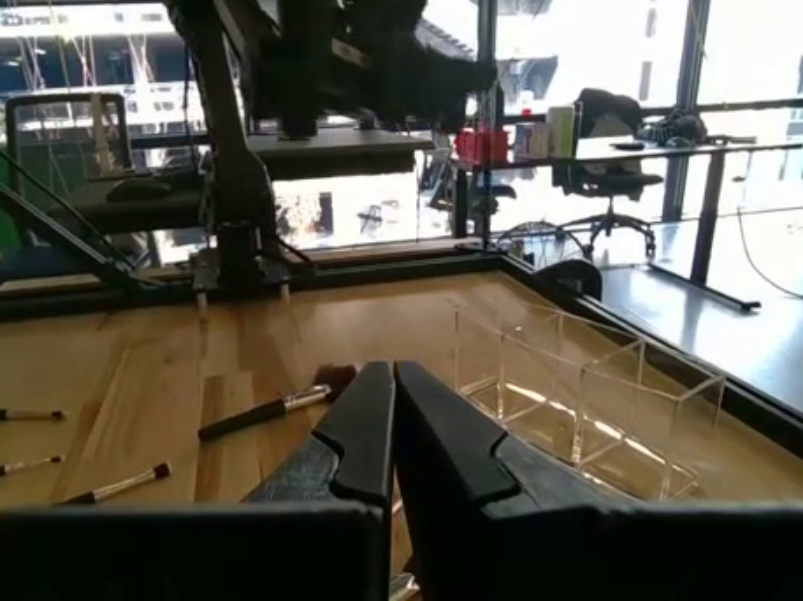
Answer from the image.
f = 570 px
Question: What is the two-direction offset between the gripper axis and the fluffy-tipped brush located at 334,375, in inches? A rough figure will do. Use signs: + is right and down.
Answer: -1, 8

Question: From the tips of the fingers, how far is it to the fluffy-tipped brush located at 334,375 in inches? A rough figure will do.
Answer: 16

